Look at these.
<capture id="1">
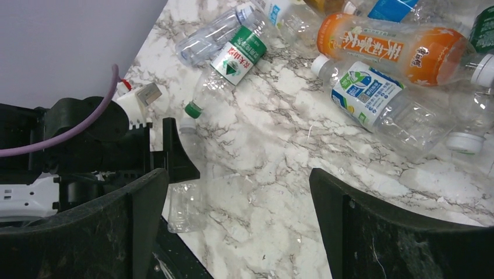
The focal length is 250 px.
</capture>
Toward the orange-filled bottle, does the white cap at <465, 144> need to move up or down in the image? Up
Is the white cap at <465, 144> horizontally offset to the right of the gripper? Yes
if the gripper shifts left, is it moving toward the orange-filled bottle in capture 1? No
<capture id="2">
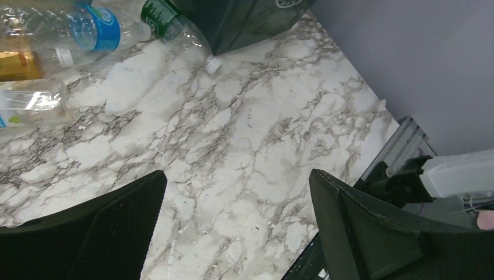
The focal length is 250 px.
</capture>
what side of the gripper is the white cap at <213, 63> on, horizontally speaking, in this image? Left
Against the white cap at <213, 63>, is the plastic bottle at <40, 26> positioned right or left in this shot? Left
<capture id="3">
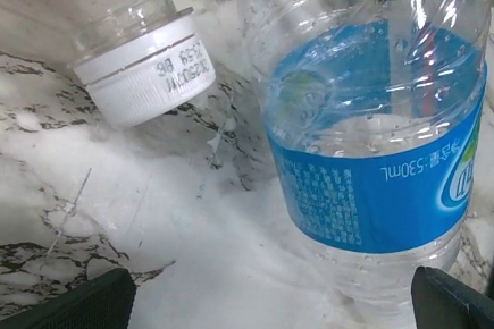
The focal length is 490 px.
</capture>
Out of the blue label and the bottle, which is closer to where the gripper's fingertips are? The blue label
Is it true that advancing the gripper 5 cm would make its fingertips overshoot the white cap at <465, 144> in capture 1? No
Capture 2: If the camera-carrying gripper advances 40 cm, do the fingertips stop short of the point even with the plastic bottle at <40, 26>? No
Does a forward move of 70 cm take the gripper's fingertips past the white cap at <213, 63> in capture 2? Yes
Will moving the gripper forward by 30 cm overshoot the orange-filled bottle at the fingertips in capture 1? Yes
